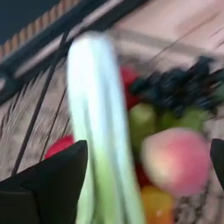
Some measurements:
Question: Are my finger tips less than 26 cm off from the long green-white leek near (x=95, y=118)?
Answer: Yes.

